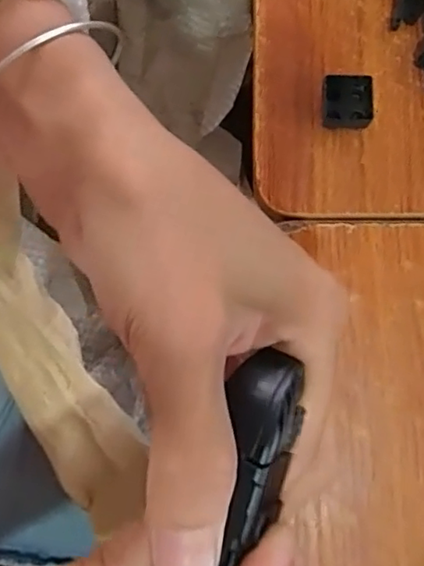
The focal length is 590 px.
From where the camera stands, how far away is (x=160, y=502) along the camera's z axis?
148 mm

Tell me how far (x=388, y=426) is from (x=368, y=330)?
35 mm

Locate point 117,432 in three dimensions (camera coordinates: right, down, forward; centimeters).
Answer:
(-4.0, 6.0, 28.1)

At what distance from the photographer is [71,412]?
10.99 inches

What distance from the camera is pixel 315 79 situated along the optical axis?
0.795ft

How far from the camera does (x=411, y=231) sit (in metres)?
0.237

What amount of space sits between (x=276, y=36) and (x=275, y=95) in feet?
0.095

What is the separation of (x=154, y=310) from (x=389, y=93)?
0.530 ft

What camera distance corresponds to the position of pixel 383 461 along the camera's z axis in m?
0.238

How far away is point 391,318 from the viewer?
237 millimetres

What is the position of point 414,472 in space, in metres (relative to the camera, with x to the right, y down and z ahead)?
(0.076, 0.068, 0.237)

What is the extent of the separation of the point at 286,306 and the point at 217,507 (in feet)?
0.154

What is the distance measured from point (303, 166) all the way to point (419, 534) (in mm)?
143

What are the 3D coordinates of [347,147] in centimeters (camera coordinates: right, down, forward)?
(5.8, -5.8, 24.2)

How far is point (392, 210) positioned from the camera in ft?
0.783

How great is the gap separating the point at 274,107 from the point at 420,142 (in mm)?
64

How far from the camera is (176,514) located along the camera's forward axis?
0.147m

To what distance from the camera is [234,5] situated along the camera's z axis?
0.339 m
